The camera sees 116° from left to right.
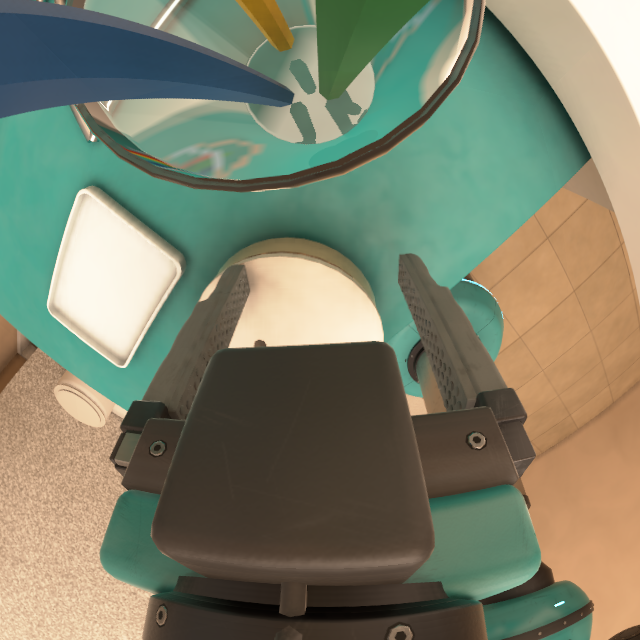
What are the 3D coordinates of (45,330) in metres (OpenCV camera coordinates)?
(-0.294, 0.011, 0.250)

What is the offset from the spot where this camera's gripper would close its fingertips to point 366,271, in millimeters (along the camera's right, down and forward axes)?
(29, -7, 40)

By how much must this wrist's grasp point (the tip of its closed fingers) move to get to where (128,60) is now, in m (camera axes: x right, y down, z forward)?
(-0.020, 0.000, -0.148)

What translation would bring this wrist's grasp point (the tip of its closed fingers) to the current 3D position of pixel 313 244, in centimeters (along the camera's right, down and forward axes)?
(-0.5, -2.0, 2.1)

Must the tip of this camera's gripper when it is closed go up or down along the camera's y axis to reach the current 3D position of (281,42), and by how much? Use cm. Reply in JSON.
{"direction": "up", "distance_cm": 8.4}

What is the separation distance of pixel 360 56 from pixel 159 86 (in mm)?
27

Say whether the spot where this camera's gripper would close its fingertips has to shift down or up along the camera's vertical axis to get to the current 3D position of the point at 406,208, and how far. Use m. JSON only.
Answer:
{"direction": "up", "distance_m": 0.043}

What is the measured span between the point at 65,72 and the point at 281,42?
119 millimetres

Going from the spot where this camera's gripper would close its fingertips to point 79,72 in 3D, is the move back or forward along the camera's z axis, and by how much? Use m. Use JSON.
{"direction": "back", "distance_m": 0.152}

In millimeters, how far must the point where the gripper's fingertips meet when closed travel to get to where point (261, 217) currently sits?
58

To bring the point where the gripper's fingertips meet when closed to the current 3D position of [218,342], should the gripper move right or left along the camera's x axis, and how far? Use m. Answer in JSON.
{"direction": "left", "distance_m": 0.041}

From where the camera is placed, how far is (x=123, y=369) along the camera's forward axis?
10.74 inches

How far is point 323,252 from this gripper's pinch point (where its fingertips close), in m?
0.02

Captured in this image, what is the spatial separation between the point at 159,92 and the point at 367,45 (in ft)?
0.09

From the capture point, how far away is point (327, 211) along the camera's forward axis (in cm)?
18.4

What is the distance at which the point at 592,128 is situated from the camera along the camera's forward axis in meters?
0.10

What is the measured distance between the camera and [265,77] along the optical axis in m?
0.07

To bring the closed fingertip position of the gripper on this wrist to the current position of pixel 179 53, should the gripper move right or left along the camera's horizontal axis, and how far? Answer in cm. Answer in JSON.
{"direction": "left", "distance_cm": 1.9}

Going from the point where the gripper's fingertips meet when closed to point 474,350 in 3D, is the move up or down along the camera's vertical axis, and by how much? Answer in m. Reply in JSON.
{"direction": "down", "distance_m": 0.035}

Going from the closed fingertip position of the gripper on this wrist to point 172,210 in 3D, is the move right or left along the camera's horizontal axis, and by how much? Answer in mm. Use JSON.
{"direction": "left", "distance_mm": 98}
